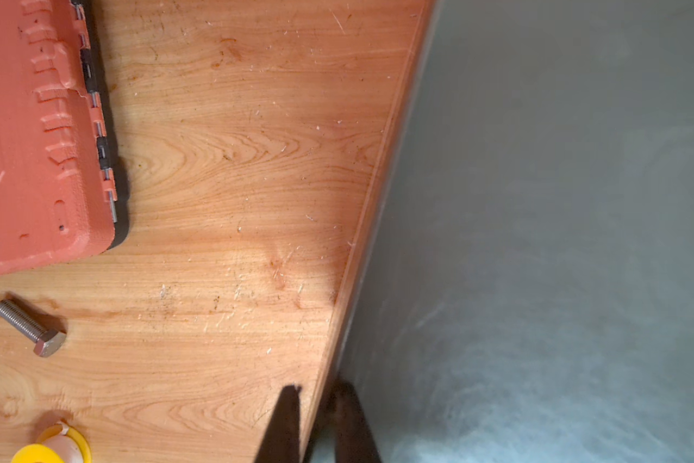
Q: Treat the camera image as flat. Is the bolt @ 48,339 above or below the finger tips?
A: Above.
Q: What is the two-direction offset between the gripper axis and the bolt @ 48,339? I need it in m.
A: 0.230 meters left, 0.156 meters down.
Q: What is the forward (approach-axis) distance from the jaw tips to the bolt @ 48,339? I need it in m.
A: 0.166 meters.
